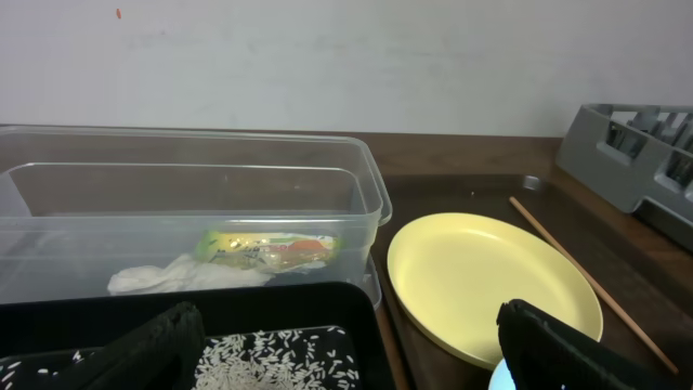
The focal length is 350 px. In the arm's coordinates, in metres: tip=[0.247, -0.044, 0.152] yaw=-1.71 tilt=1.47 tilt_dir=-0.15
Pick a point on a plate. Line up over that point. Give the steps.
Plate: pixel (468, 263)
Spot straight below the gripper: below the picture
Gap right in the picture: about 0.137 m
Gap up in the picture: about 0.199 m
Picture right, in the arm's axes = (cos(yaw), sin(yaw)) = (cos(-1.71), sin(-1.71)) = (-0.139, -0.990)
Picture up, in the arm's axes = (-sin(yaw), cos(yaw)) = (0.990, -0.139)
Move = gap right * picture right + gap up * picture up = 0.137 * (-0.139, -0.990) + 0.199 * (0.990, -0.139) = (0.178, -0.163) m
Goal = tip + move = (0.247, -0.044) + (0.178, -0.163) = (0.425, -0.207) m
Distance to move = sqrt(0.178^2 + (-0.163)^2) = 0.241 m
Already lined up (within 0.02 m)? 0.241 >= 0.02, so no
